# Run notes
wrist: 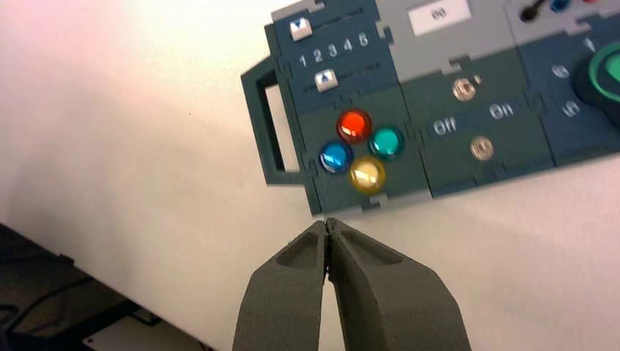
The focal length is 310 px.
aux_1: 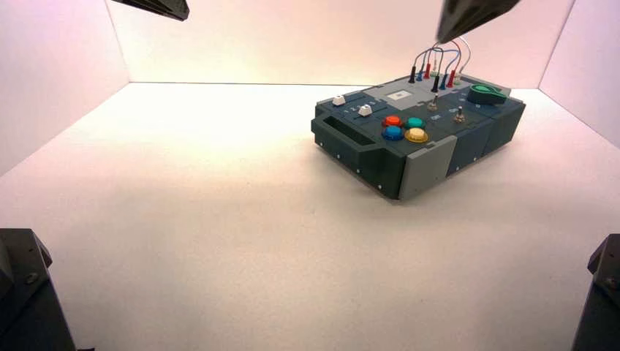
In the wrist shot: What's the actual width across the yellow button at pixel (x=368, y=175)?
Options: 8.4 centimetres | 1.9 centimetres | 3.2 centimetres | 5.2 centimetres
3.2 centimetres
